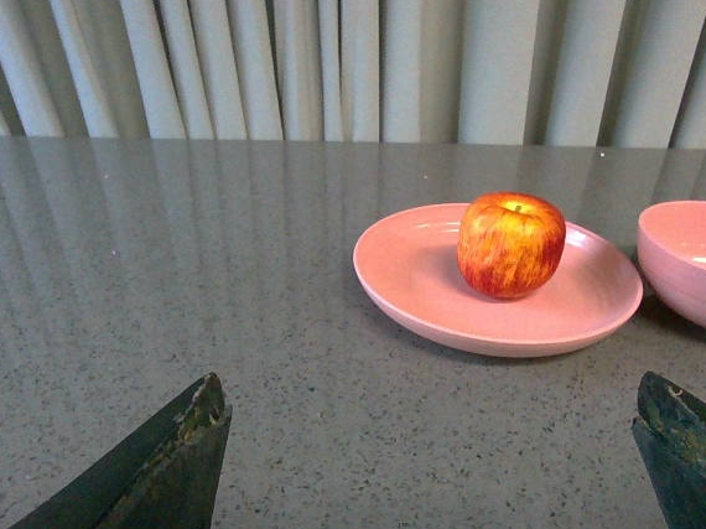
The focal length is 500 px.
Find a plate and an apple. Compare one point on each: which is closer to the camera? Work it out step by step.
Plate: pixel (409, 270), depth ≈ 36.9 cm
Apple: pixel (510, 245), depth ≈ 30.0 cm
Depths: 30.0 < 36.9
Closer: apple
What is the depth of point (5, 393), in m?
0.260
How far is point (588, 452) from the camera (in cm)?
23.2
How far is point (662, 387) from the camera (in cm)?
9.1
